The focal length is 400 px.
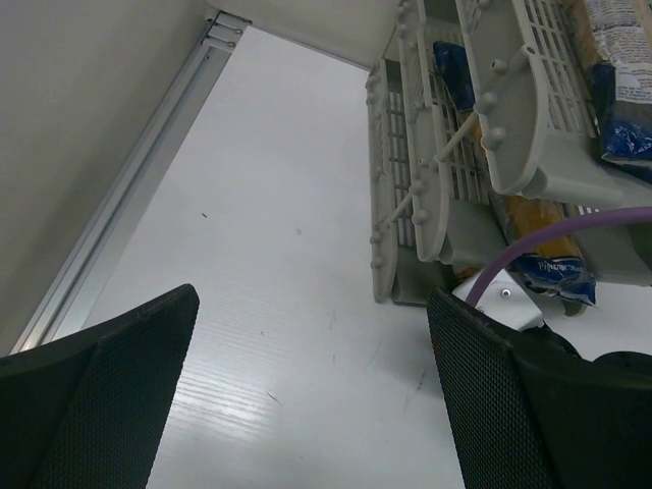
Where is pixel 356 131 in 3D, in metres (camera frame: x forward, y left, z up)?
(0.521, -0.039, 0.152)

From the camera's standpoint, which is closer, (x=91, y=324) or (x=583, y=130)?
(x=583, y=130)

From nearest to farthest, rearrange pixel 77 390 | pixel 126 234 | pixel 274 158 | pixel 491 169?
pixel 77 390 < pixel 491 169 < pixel 126 234 < pixel 274 158

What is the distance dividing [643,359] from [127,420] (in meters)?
0.26

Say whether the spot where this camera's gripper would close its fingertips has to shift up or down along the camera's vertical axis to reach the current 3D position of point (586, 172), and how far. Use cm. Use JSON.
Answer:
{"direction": "up", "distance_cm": 6.3}

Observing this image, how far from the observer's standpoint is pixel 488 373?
0.09 metres

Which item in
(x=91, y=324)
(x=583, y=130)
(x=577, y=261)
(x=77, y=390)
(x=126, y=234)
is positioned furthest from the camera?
(x=126, y=234)

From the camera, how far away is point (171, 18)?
471 millimetres

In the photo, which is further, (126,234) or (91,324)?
(126,234)

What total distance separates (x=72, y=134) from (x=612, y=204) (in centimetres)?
42.1

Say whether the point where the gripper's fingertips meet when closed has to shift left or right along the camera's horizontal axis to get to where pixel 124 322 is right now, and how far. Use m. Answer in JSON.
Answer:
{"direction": "left", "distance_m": 0.046}

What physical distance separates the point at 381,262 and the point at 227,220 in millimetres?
170

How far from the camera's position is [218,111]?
48.3cm

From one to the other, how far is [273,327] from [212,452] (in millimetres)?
118

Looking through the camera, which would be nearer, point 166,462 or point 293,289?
point 166,462

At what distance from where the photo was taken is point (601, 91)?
0.906ft

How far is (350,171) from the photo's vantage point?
0.49 metres

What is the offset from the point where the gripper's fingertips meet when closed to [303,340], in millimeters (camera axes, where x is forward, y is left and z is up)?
(239, 16, -73)

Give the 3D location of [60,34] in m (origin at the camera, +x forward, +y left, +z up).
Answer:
(0.298, 0.200, 0.161)

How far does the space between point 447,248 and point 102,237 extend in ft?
1.09

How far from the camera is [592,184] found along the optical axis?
9.23 inches

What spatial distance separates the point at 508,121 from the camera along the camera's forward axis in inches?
9.31

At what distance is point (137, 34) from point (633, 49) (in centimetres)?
43.7

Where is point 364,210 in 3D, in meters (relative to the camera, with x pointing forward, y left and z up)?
(0.472, -0.045, 0.045)

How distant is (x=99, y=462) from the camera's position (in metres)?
0.09

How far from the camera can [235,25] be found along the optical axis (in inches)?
22.14

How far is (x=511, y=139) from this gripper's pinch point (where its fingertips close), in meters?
0.16
